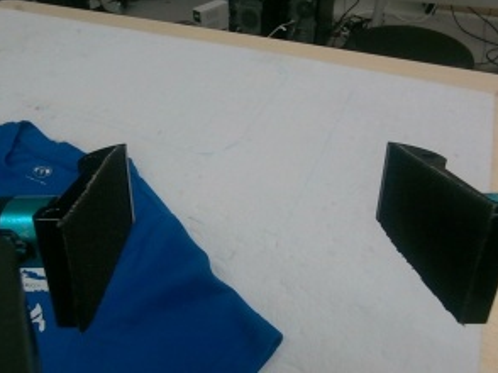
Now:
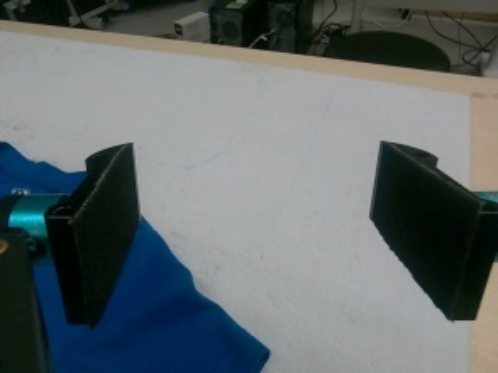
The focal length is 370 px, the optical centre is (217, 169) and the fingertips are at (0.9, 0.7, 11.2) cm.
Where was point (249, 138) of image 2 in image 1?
[268, 127]
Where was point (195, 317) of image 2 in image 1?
[209, 301]
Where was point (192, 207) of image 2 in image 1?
[209, 193]
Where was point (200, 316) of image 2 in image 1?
[214, 299]
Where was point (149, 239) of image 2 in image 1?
[166, 224]
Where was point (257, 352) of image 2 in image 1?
[270, 336]
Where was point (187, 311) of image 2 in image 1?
[200, 294]
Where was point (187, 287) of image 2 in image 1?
[202, 271]
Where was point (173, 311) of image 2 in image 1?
[188, 293]
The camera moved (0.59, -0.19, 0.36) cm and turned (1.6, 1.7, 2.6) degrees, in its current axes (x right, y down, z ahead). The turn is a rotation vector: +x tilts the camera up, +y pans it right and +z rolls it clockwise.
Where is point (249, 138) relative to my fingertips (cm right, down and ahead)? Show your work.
Same point in image 1: (268, 127)
Lens distortion: small
Corrected for the turn = (268, 127) rotated by (-1.6, -1.7, -2.6) degrees = (255, 136)
Parallax in x = 255 - 249 = 6 px, too small to triangulate
Depth ≈ 34.1 cm
Right of the camera = (x - centre x) × depth / focal length = (249 - 217) × 34.1 / 370 = 2.9 cm
Down from the camera = (y - centre y) × depth / focal length = (138 - 169) × 34.1 / 370 = -2.9 cm
Offset = (right, down, depth) - fingertips = (2.9, -2.9, 34.1) - (0.9, 0.7, 11.2) = (2.0, -3.6, 22.9) cm
Would closing now pinch that exact spot? no
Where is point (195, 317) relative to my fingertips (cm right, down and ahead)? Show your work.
Same point in image 1: (209, 301)
Lens distortion: small
Corrected for the turn = (209, 301) rotated by (-1.6, -1.7, -2.6) degrees = (204, 313)
Parallax in x = 204 - 195 = 9 px, too small to triangulate
Depth ≈ 20.7 cm
Right of the camera = (x - centre x) × depth / focal length = (195 - 217) × 20.7 / 370 = -1.2 cm
Down from the camera = (y - centre y) × depth / focal length = (317 - 169) × 20.7 / 370 = 8.3 cm
Offset = (right, down, depth) - fingertips = (-1.2, 8.3, 20.7) - (0.9, 0.7, 11.2) = (-2.1, 7.6, 9.5) cm
Would closing now pinch that exact spot? no
